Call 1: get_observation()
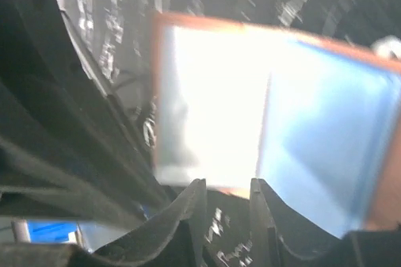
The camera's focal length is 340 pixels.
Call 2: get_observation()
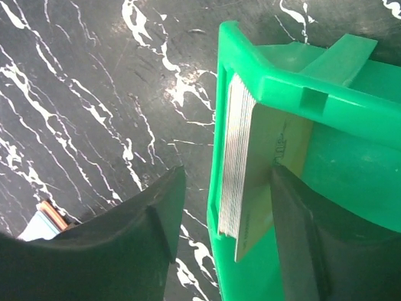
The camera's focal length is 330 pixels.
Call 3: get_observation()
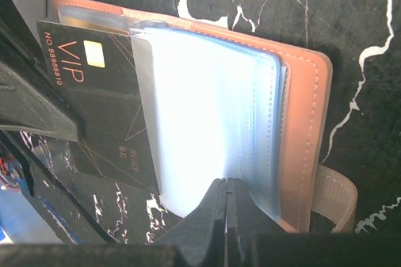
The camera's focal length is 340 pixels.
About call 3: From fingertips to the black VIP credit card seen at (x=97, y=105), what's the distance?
2.8 inches.
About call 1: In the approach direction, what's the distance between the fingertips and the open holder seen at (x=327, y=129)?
0.8 inches.
